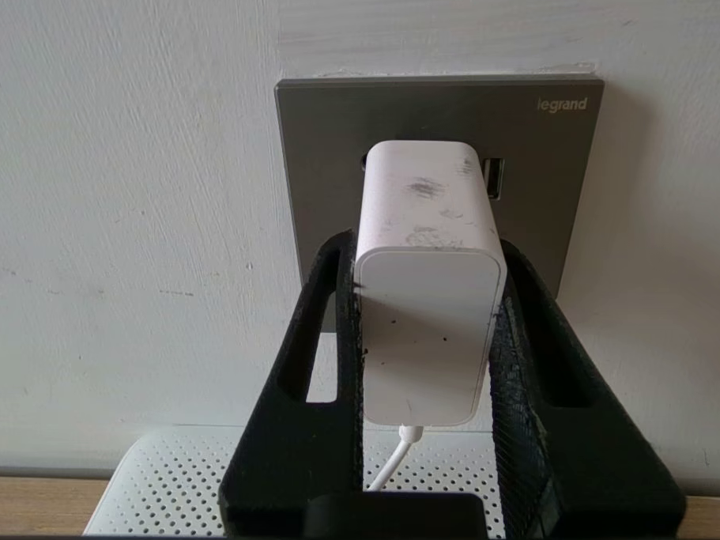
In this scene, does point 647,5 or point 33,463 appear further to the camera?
point 33,463

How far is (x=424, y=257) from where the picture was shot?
99mm

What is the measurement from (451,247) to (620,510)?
5.2 centimetres

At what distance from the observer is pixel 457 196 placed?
0.368 feet

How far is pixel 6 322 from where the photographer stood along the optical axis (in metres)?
0.20

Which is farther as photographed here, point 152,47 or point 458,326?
point 152,47

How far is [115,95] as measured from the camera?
144 mm

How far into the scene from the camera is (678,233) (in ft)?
0.51

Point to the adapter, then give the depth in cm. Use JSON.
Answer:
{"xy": [427, 281], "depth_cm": 10.3}

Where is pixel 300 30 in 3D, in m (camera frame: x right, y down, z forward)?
(-0.015, -0.060, 0.129)

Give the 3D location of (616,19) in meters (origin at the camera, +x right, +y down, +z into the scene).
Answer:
(0.062, -0.061, 0.121)

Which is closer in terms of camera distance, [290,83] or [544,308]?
[544,308]

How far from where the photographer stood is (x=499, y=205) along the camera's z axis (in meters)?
0.14

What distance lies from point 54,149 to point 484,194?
0.419 feet

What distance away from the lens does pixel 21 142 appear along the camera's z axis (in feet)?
0.51

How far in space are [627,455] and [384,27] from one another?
0.354ft

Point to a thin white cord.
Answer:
(395,455)

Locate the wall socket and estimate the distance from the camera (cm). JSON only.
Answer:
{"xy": [344, 138], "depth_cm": 13.5}

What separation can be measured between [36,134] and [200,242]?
56mm

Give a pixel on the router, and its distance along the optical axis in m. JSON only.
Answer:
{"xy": [168, 486], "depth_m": 0.206}

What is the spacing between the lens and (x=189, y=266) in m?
0.18
